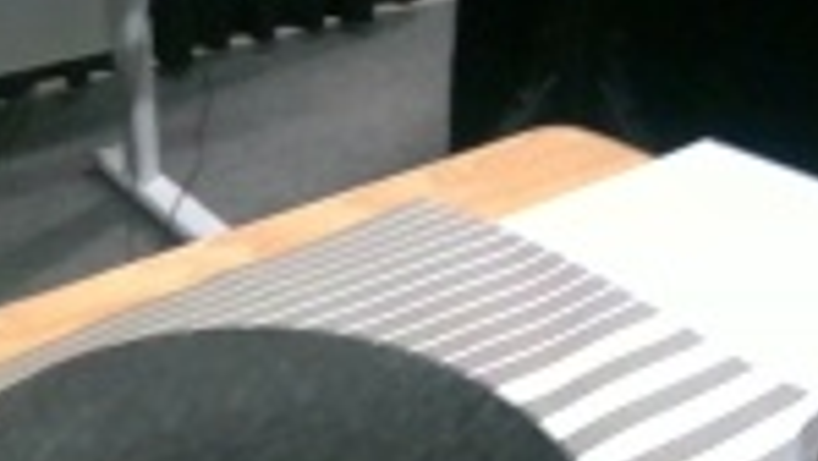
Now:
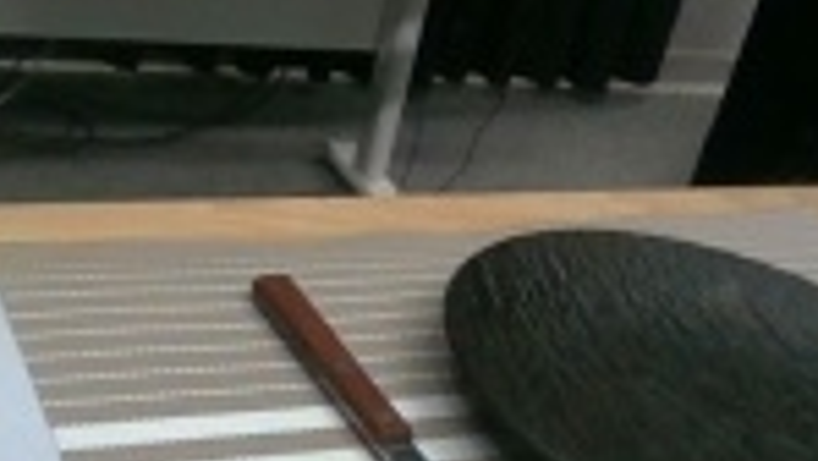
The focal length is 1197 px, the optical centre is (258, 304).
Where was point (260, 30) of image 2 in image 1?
out of view
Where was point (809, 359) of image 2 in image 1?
[363, 448]
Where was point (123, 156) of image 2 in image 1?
out of view
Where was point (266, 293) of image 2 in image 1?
out of view
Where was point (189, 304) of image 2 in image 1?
out of view
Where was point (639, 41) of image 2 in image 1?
out of view
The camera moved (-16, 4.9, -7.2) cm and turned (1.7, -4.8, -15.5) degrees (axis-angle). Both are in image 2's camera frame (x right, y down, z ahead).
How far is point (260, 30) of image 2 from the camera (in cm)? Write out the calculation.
In image 1: out of view, so can't triangulate
Depth ≈ 188.5 cm
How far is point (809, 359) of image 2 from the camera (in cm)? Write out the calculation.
In image 1: (363, 448)
Lens distortion: small
Without the rotation = (363, 448) rotated by (-1.7, 4.8, 15.5) degrees = (417, 522)
Shift in x = 417 - 809 = -392 px
Pixels from centre = 417 - 258 = 159 px
Depth = (focal length × move right - pixels from centre × move ahead) / shift = (1197 × (-16) - 159 × (-7.2)) / (-392) = (-19152 - (-1144.8)) / (-392) = -18007.2 / (-392) = 45.9 cm
